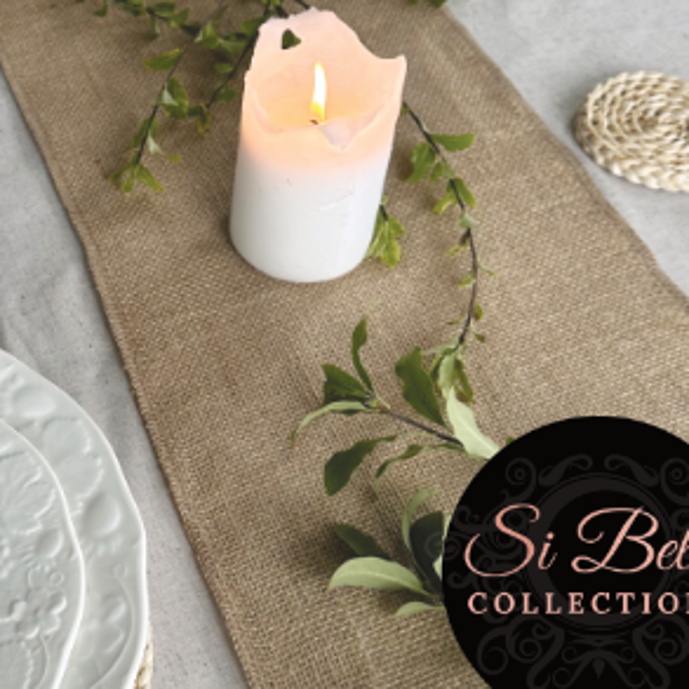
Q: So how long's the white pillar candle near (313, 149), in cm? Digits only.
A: 13.3
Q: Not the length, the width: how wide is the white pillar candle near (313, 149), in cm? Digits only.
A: 7.4
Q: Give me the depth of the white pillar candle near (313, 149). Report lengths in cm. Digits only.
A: 99.3
